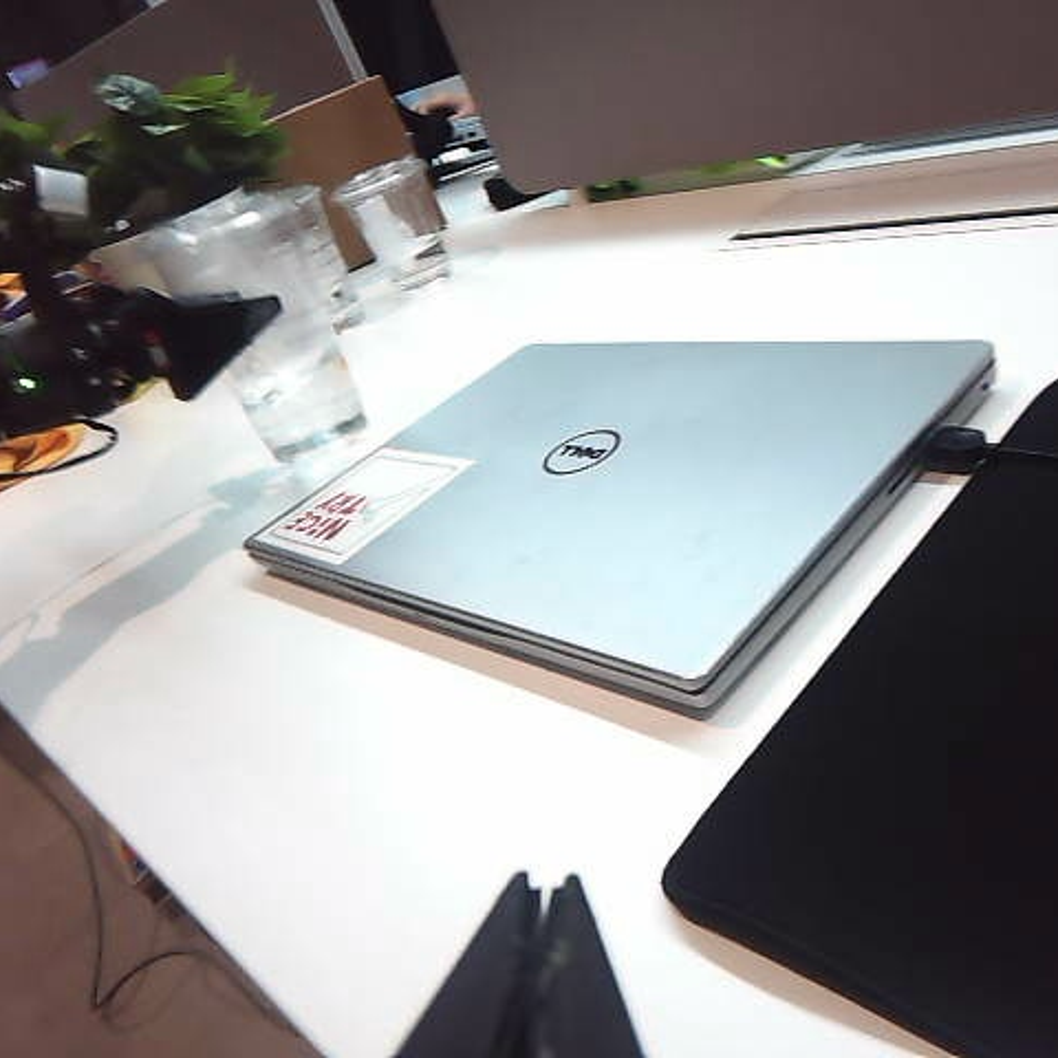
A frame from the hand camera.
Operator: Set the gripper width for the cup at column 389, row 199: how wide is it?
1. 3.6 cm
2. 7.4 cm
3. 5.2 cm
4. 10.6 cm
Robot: 2.
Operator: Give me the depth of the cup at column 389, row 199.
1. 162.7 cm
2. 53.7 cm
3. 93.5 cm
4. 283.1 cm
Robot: 3.
